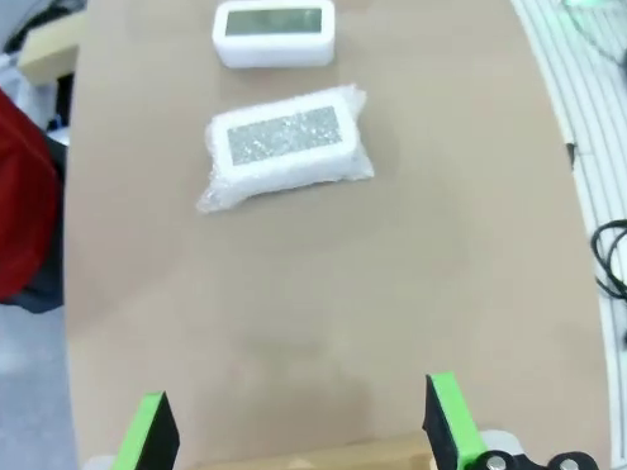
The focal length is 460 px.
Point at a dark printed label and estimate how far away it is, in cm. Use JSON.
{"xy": [286, 146], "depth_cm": 43.1}
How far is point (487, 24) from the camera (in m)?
0.498
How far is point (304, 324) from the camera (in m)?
0.457
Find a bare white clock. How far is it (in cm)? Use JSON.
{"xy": [274, 29], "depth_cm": 46.6}
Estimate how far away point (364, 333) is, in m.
0.451
